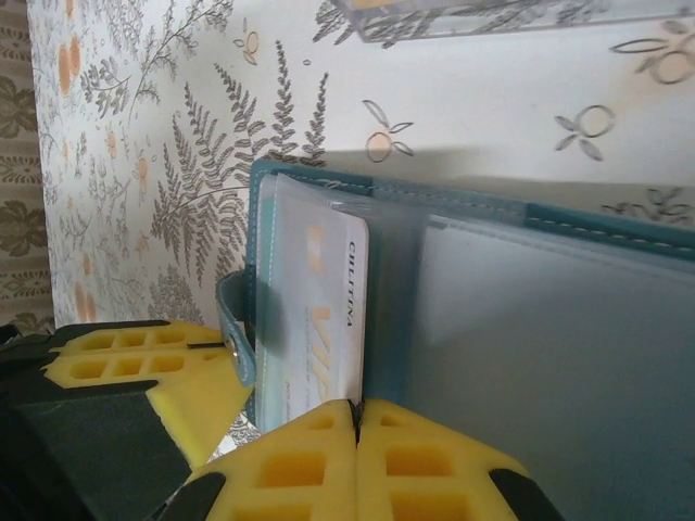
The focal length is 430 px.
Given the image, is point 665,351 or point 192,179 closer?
point 665,351

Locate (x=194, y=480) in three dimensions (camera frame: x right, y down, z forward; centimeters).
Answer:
(-2.3, 3.2, 6.2)

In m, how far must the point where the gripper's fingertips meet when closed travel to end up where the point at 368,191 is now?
0.056

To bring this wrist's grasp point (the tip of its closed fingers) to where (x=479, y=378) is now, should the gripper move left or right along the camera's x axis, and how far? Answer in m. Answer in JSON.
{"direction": "right", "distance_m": 0.024}

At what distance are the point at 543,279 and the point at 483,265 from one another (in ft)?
0.037

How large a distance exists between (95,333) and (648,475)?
16.5 centimetres

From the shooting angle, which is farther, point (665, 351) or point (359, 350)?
point (359, 350)

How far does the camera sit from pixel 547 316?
7.2 centimetres

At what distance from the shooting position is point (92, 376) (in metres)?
0.135

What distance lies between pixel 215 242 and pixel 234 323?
0.217 feet

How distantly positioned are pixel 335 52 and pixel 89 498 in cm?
15.1

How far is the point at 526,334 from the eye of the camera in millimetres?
75

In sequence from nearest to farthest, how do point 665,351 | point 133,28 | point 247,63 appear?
1. point 665,351
2. point 247,63
3. point 133,28

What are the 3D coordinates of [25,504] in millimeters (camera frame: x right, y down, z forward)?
(-98, 74, 127)

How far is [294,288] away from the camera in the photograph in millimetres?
118

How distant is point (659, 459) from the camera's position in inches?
2.61

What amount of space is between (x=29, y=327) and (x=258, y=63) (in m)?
0.558

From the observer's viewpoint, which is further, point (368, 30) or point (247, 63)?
point (247, 63)

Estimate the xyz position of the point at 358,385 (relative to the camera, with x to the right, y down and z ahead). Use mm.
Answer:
(2, 26, 88)

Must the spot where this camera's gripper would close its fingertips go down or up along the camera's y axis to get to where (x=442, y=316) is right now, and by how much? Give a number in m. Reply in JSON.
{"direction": "up", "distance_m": 0.024}

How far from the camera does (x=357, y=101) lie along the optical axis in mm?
116

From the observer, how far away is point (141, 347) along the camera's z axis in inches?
5.80

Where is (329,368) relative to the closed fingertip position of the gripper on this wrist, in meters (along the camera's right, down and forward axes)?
(-0.006, -0.010, 0.007)

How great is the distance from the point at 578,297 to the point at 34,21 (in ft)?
1.804

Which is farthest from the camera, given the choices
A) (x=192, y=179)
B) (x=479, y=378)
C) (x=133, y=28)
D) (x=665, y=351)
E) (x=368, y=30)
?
(x=133, y=28)

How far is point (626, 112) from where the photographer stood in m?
0.072

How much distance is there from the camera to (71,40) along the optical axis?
32.4 cm
